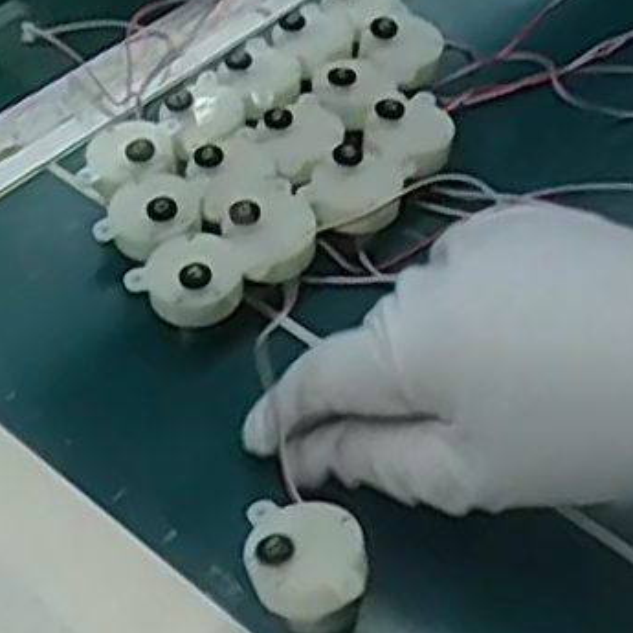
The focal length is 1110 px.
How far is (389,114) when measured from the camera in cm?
42.1

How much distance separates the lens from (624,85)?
48.0cm

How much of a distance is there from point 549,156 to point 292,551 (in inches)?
8.79

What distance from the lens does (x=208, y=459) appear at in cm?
34.9

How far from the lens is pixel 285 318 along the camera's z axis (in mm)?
388

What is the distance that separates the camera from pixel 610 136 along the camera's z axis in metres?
0.46

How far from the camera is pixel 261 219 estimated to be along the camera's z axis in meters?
0.39

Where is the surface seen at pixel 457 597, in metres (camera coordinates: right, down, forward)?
(0.040, 0.081, 0.321)

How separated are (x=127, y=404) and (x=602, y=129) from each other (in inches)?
8.83

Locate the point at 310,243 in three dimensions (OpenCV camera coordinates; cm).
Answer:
(-0.3, -2.4, 38.6)

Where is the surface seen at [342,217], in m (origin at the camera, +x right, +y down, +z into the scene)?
(0.008, -0.033, 0.396)

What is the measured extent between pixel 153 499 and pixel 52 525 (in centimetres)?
3.2

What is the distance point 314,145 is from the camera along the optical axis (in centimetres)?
41.3

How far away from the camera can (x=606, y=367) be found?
285 millimetres

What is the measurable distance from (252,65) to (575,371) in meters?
0.21

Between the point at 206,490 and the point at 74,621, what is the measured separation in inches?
2.33

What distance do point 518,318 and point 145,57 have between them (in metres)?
0.26

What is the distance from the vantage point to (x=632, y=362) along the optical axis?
0.930 ft
